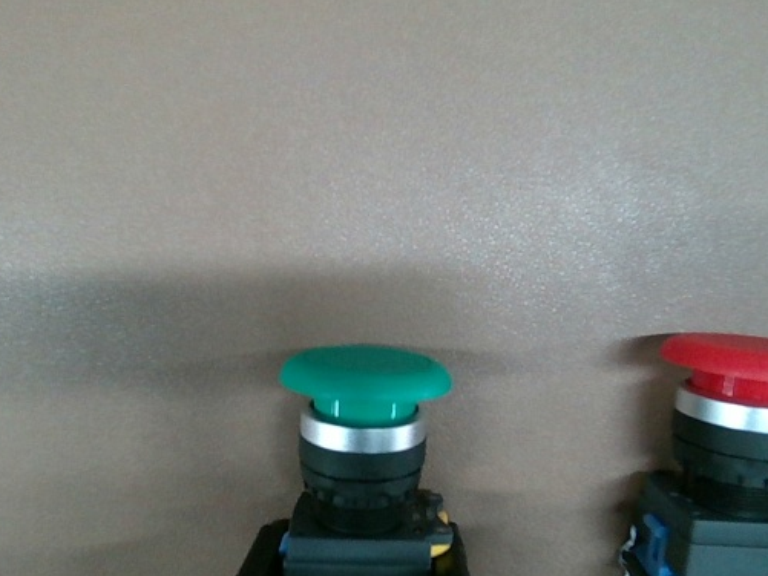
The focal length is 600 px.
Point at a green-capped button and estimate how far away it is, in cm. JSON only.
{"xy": [357, 383], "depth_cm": 12.3}
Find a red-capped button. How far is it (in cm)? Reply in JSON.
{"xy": [739, 368], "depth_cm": 12.5}
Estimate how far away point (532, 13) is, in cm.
14.3
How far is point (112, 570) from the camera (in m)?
0.156
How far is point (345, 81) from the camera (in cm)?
14.4
